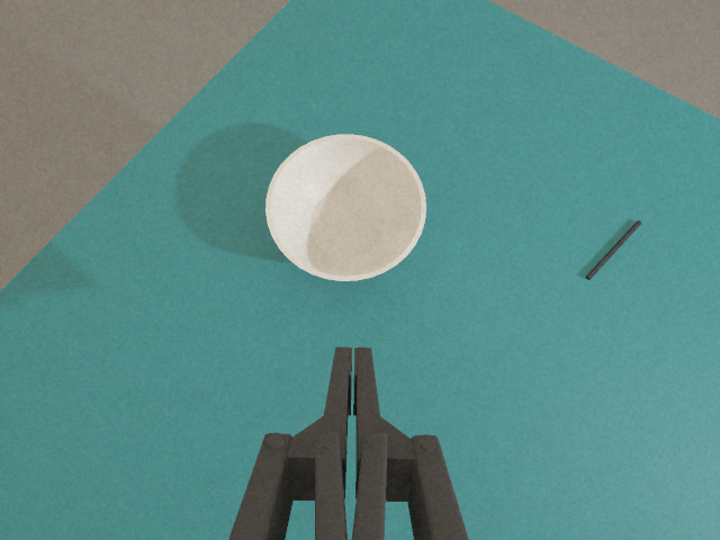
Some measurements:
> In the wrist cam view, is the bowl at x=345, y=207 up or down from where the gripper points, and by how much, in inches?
0.7 inches up
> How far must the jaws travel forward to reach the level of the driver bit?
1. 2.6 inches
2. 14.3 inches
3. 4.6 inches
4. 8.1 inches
3. 4.6 inches
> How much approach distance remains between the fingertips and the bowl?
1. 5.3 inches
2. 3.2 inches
1. 5.3 inches
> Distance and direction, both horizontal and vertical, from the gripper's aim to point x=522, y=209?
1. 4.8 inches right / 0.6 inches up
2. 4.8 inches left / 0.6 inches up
1. 4.8 inches right / 0.6 inches up
